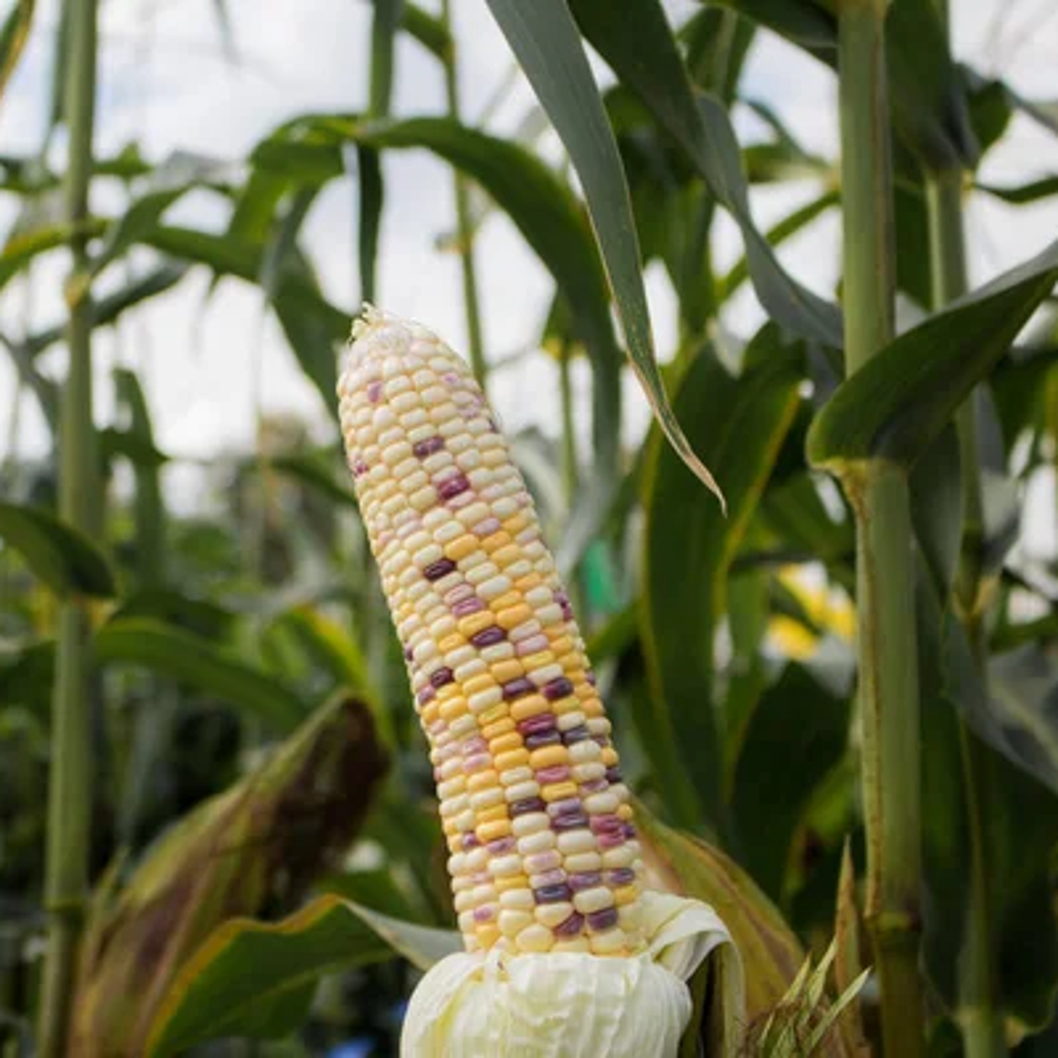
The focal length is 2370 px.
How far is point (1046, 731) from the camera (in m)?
0.764
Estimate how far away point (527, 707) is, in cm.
56.7
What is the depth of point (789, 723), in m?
0.854
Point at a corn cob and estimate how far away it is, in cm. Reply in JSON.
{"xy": [488, 657], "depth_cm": 57.0}
